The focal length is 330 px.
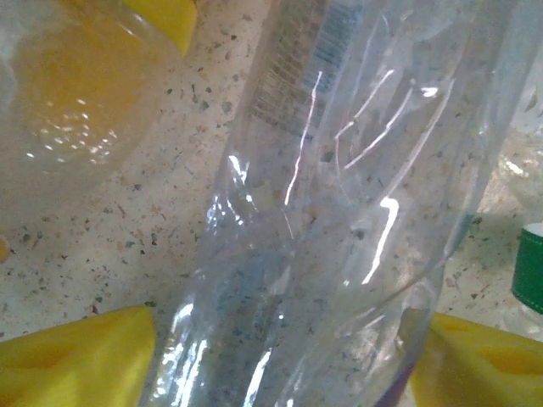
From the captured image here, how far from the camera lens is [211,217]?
0.106 metres

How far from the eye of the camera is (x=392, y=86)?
10.2cm

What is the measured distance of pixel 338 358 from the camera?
11.3cm

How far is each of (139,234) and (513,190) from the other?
0.122m

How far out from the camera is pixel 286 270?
0.109 m

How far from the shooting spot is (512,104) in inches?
4.05

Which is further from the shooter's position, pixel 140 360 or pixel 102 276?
pixel 102 276

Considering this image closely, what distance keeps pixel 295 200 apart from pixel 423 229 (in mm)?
43

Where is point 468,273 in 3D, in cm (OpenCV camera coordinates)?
(6.6, 2.4, 11.0)

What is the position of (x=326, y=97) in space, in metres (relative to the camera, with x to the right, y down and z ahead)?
(0.017, -0.033, 0.102)

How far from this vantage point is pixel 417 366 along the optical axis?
3.23 inches

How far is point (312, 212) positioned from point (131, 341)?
0.062m

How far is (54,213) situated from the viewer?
0.105 meters

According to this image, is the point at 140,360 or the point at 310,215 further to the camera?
the point at 310,215

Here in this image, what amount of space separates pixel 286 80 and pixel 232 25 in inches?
0.91

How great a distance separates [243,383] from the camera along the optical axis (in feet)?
0.373
